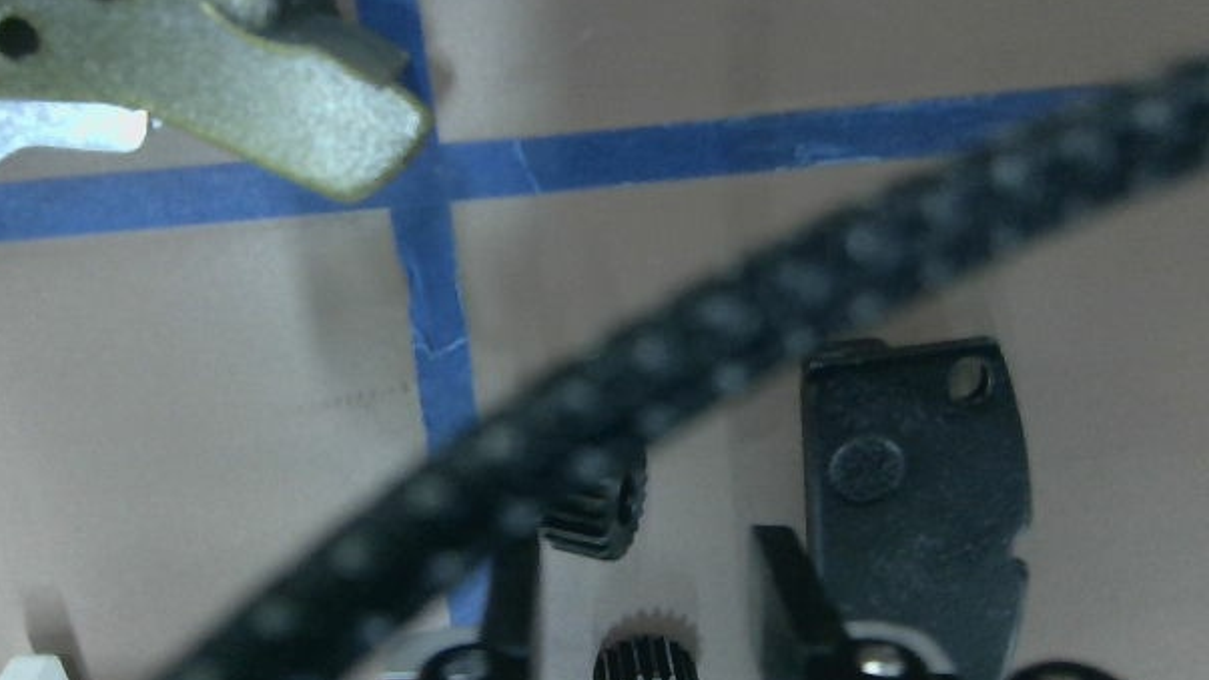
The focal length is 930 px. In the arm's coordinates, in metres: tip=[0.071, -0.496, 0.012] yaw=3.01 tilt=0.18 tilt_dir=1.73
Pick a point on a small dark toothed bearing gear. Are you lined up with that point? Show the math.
Small dark toothed bearing gear: pixel (644, 676)
Spot straight below the gripper: (635, 531)
Offset right in the picture ≈ 0.002 m
Offset up in the picture ≈ -0.033 m
Picture right, in the arm's axes = (cos(yaw), sin(yaw)) = (cos(3.01), sin(3.01)) = (-0.991, 0.131)
Picture up, in the arm's axes = (-sin(yaw), cos(yaw)) = (-0.131, -0.991)
Move = offset right · picture right + offset up · picture up = 0.002 · (-0.991, 0.131) + (-0.033) · (-0.131, -0.991) = (0.002, 0.033) m
Goal = tip + move = (0.071, -0.496) + (0.002, 0.033) = (0.073, -0.463) m
Distance to move = √(0.002² + 0.033²) = 0.033 m
Lined up (within 0.02 m)? 0.033 ≥ 0.02, so no
